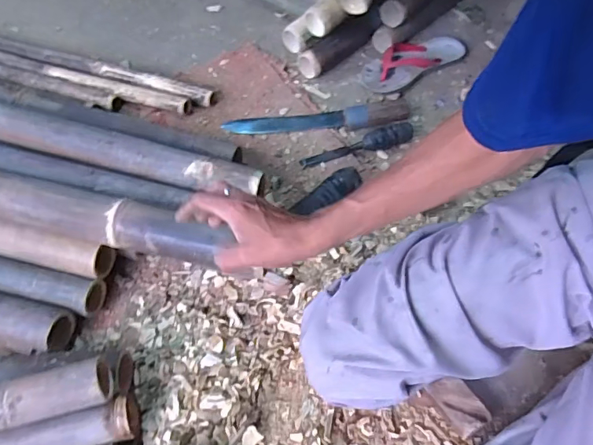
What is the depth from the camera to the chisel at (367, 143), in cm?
80.2
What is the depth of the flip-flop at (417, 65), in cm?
92.6
